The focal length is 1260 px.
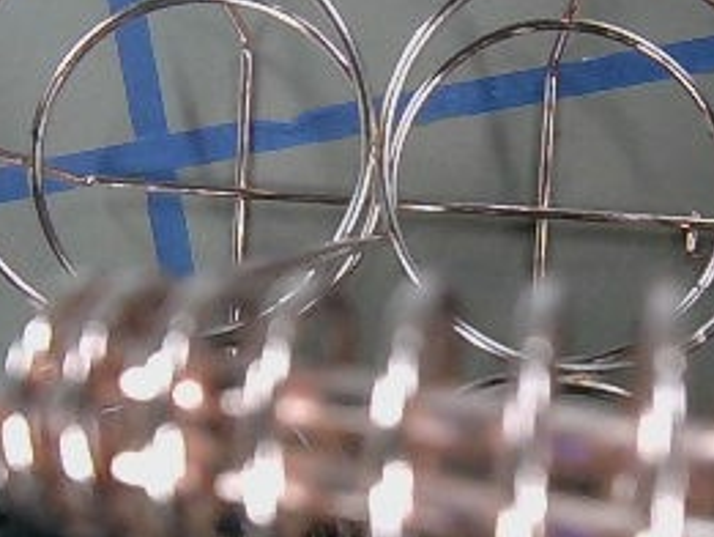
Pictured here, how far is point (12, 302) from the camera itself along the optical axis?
38.1 centimetres

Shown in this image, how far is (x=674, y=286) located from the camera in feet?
1.20

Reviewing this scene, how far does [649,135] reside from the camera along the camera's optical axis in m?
0.37

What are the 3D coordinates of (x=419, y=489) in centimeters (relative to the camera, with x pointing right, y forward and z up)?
(0.8, 15.4, -2.7)

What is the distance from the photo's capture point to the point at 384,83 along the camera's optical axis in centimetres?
37.7

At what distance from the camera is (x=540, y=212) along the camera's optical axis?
0.37 meters

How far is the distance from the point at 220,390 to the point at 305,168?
8.00 inches

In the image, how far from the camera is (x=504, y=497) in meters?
0.15

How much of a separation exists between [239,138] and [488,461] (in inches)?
9.26

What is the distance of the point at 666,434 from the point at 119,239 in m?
0.26

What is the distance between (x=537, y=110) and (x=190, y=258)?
0.361 feet

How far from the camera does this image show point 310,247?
0.37 m

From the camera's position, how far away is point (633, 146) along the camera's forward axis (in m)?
0.37

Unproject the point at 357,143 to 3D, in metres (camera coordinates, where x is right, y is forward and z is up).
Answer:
(0.000, 0.375, 0.036)

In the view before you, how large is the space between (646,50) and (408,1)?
0.08 metres

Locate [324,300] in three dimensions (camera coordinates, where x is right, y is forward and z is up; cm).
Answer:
(-0.9, 36.8, -0.9)

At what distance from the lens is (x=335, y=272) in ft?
1.21
